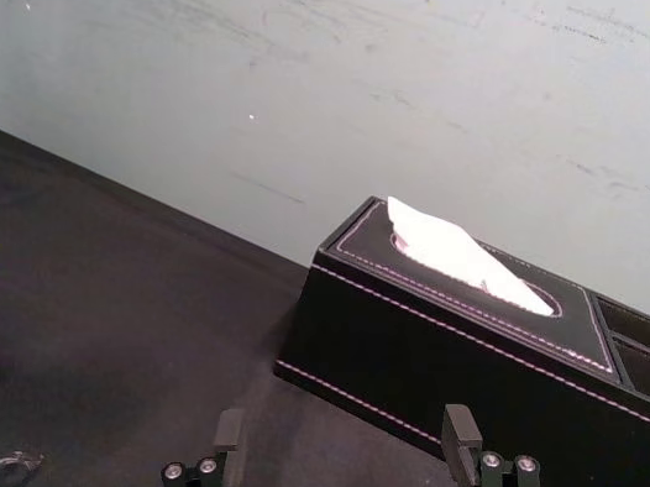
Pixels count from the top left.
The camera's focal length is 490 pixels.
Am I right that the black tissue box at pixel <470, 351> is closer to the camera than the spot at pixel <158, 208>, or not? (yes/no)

yes

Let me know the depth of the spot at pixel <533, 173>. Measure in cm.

60.7 cm

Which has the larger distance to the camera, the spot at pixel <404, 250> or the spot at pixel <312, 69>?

the spot at pixel <312, 69>

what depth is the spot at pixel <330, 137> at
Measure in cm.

67.2 cm

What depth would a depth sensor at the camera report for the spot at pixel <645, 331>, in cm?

35.6 cm

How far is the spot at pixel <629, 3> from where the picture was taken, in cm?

52.6 cm

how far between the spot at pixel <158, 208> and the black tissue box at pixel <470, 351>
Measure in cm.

32.0 cm

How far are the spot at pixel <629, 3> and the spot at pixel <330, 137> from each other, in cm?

35.9 cm

